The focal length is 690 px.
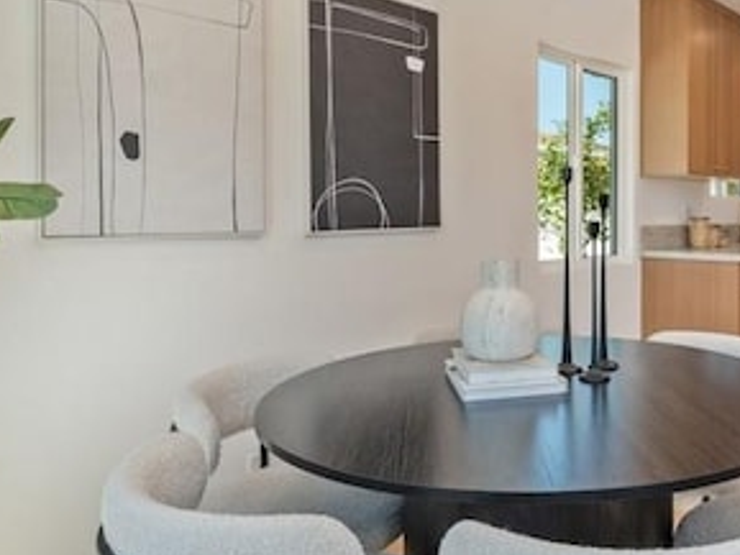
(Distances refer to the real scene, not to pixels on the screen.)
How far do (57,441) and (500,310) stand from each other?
1325 millimetres

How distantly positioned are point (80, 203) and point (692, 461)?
69.4 inches

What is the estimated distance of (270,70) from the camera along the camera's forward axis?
247cm

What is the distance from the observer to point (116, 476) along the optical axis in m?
1.17

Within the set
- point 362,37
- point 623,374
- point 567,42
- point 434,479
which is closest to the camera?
point 434,479

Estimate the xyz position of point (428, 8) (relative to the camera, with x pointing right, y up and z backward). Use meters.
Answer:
(0.26, 1.14, -2.86)

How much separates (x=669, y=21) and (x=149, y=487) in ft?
12.5

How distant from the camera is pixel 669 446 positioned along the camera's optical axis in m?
1.10

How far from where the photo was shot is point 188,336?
240 cm

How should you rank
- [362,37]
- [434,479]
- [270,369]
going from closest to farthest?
1. [434,479]
2. [270,369]
3. [362,37]

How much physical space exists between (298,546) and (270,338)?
1631mm

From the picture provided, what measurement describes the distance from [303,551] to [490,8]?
2.77m

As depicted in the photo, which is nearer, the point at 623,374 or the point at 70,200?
the point at 623,374

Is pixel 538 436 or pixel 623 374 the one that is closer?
pixel 538 436

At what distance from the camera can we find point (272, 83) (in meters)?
2.48

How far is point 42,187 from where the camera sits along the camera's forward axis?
1314 millimetres

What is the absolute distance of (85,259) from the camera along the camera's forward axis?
7.22 feet

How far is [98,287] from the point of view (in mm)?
2224

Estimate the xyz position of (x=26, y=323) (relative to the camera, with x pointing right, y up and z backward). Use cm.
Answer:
(-85, -10, -214)

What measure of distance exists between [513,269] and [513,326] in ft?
0.49

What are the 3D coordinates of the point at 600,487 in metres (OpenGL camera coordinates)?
(0.33, -0.30, -0.96)

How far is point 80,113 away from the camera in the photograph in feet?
6.98

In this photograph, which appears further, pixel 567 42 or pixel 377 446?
pixel 567 42
